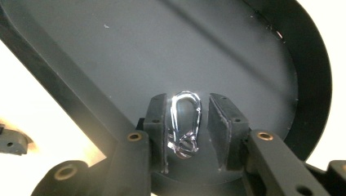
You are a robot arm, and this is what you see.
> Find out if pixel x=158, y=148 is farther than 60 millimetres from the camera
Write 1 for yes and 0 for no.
1
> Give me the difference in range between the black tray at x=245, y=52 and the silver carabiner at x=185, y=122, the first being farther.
The black tray at x=245, y=52 sits deeper in the scene than the silver carabiner at x=185, y=122, by 21 millimetres.
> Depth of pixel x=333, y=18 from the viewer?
From the viewpoint of this photo, pixel x=333, y=18 is 142 millimetres away.
